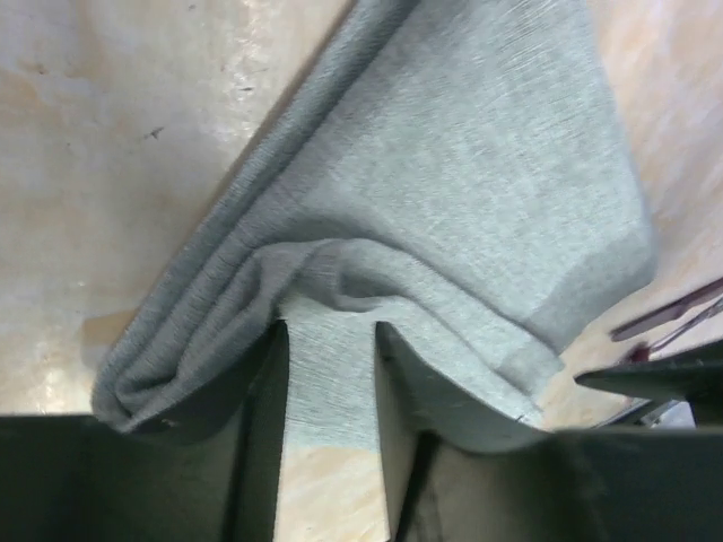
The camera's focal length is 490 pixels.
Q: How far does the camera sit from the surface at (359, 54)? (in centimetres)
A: About 12.1cm from the camera.
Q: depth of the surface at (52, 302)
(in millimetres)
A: Maybe 111mm.
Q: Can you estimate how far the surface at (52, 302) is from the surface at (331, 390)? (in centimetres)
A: Around 10.2cm, point to point.
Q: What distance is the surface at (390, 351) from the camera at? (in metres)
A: 0.117m.
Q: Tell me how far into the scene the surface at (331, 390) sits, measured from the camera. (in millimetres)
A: Close to 183mm.
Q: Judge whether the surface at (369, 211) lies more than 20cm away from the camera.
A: no
